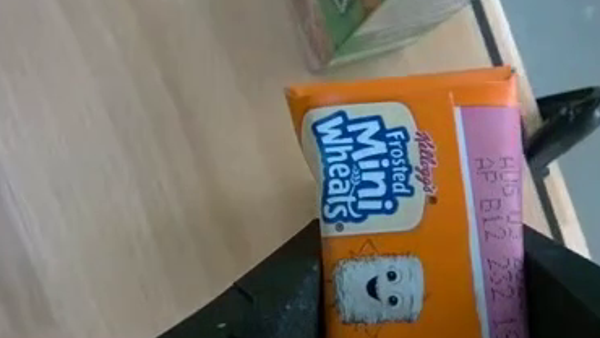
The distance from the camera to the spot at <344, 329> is 9cm.
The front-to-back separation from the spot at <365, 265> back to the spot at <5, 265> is 15cm.
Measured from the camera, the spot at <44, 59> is 20cm away.
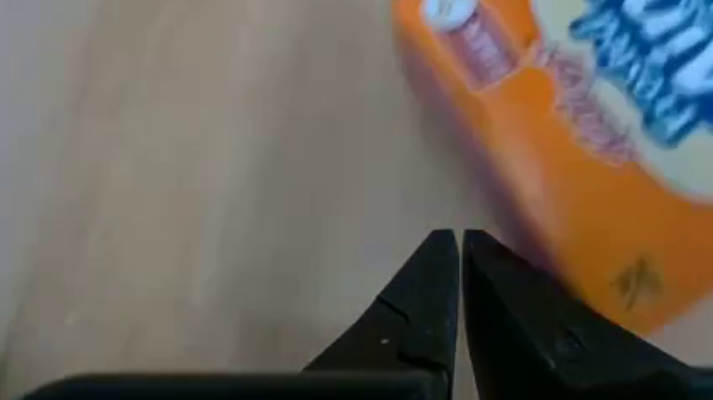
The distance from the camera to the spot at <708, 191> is 8cm.
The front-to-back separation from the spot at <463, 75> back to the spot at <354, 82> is 5cm.
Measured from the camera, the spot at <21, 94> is 17cm away.
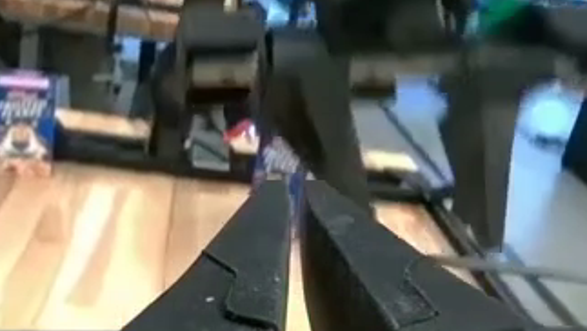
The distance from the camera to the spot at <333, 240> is 8cm.
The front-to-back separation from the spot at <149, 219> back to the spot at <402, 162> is 29cm.
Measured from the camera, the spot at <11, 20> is 168cm away.
